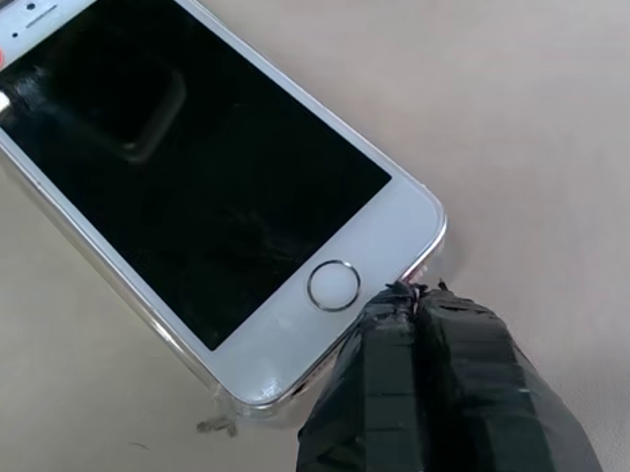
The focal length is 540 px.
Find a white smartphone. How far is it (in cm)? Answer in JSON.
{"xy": [226, 202], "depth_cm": 11.2}
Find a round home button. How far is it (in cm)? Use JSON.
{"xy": [334, 281], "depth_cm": 10.7}
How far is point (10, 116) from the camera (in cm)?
12.1
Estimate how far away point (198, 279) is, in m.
0.107
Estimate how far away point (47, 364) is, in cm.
11.0
